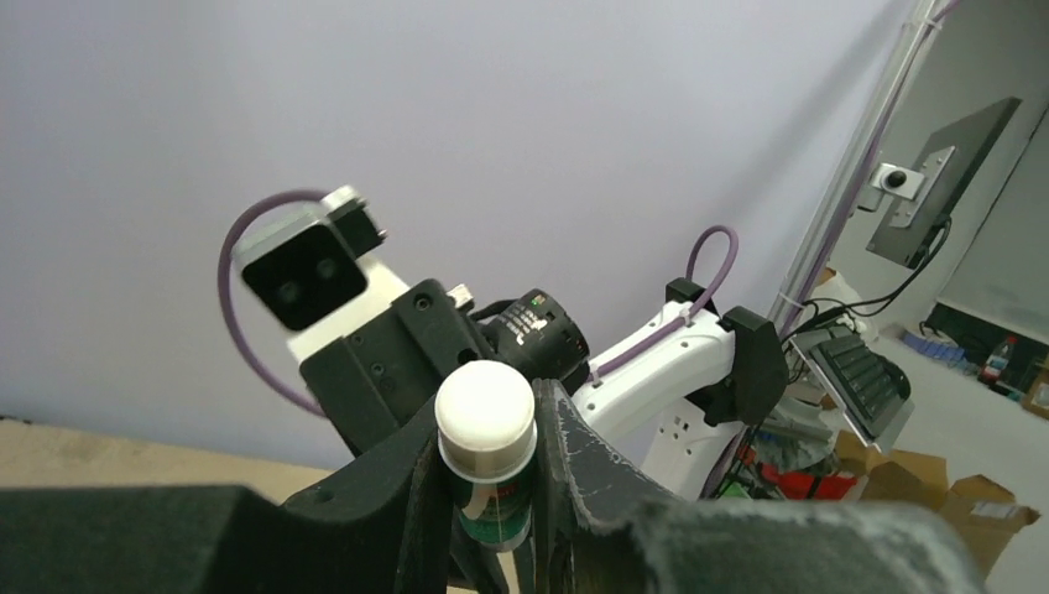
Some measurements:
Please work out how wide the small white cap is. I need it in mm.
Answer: about 18 mm
